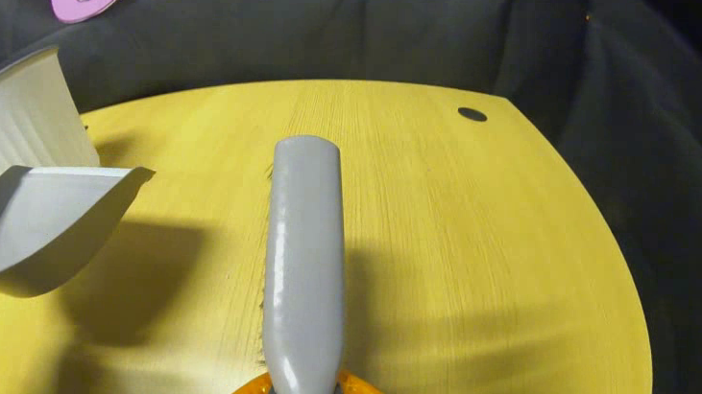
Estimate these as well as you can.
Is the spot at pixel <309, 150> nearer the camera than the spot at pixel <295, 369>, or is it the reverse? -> Of the spot at pixel <309, 150> and the spot at pixel <295, 369>, the camera is closer to the spot at pixel <295, 369>.
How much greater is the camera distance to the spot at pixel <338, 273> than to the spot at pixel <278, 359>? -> Measured from the camera, the spot at pixel <338, 273> sits behind the spot at pixel <278, 359> by 0.026 m.
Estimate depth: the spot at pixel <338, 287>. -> The range from the camera to the spot at pixel <338, 287> is 0.120 m.
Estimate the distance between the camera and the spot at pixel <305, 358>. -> The camera is separated from the spot at pixel <305, 358> by 0.099 m.
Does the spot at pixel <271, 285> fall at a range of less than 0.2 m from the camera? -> yes
